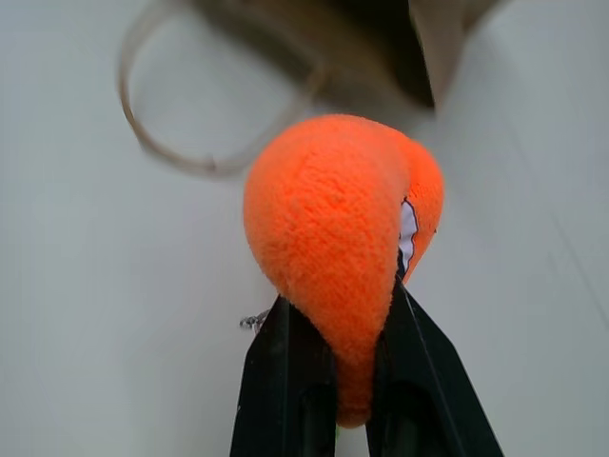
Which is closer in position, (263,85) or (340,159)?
(340,159)

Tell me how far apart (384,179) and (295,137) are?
0.071 feet

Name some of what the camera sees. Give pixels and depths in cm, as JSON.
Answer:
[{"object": "round orange plush toy", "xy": [333, 229], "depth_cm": 6.1}]

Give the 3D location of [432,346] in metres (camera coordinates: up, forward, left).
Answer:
(-0.020, 0.063, -0.022)

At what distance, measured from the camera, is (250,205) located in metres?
0.076

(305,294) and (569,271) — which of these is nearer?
(305,294)

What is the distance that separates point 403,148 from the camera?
3.85 inches

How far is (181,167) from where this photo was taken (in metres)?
0.177

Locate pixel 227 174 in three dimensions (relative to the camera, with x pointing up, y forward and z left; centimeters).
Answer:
(2.6, 18.2, 3.5)

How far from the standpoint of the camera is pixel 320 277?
62 mm

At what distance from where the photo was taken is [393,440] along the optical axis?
0.064 meters

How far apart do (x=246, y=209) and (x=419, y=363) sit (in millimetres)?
45

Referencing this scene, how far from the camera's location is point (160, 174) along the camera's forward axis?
173 millimetres

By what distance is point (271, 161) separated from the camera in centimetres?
8.0

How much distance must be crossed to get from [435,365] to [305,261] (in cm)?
2.7

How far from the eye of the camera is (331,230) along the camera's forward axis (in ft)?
0.200

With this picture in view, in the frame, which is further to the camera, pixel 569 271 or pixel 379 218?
pixel 569 271

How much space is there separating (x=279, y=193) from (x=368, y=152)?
19 mm
